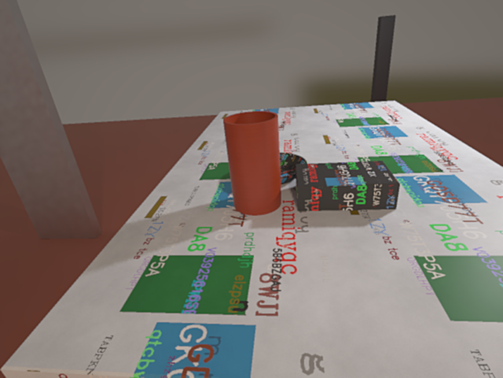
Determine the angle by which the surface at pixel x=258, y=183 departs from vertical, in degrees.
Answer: around 0°
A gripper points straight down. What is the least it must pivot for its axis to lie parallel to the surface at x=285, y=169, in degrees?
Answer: around 88°
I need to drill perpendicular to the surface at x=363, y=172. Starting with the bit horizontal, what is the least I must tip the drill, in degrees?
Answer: around 90°
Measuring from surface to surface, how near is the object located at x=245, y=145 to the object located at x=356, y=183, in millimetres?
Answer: around 23 mm
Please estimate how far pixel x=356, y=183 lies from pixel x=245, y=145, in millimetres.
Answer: around 159 mm
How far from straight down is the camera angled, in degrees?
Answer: around 64°
